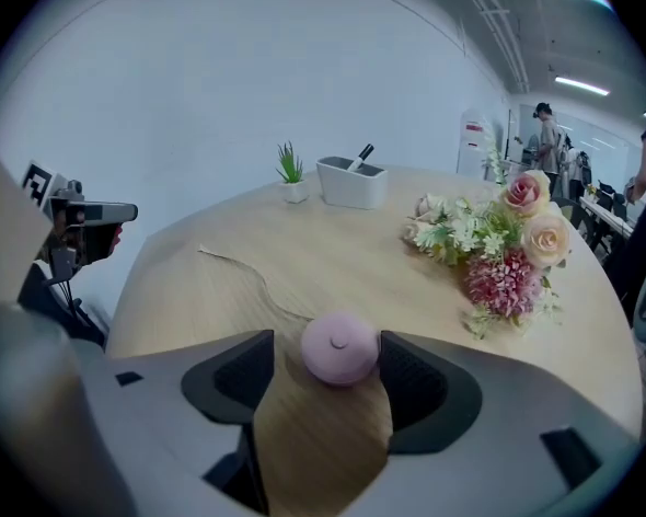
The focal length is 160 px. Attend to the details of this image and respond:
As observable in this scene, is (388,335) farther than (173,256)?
No

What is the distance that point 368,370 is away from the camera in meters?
0.098

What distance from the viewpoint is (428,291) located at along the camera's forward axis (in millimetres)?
138

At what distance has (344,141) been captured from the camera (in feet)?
2.856

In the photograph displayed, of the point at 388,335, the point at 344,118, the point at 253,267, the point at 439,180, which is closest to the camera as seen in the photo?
the point at 388,335

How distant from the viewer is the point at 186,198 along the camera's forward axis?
642 millimetres

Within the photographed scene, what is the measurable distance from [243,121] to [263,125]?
0.321 feet

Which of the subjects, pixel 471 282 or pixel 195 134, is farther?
pixel 195 134

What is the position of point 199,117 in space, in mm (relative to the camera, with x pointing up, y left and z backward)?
(622, 553, -488)

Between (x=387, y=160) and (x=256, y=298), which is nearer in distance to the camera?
(x=256, y=298)

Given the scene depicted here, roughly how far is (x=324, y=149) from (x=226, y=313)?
985 millimetres

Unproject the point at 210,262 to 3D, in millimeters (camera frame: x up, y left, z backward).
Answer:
(-7, 171, -224)

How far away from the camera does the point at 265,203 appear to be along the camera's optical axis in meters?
0.416

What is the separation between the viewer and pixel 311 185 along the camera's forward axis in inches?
19.43

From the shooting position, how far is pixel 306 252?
0.212 m

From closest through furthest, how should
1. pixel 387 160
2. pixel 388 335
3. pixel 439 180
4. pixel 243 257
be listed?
pixel 388 335
pixel 243 257
pixel 439 180
pixel 387 160

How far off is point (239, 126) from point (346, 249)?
833mm

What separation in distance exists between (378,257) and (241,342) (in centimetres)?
15.9

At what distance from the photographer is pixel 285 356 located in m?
0.112

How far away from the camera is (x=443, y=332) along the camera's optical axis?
10.6 centimetres

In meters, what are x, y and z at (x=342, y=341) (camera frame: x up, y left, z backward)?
(-0.055, -0.013, -0.103)

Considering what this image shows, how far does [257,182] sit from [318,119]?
0.480 metres

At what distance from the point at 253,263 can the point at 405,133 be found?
149.9 centimetres
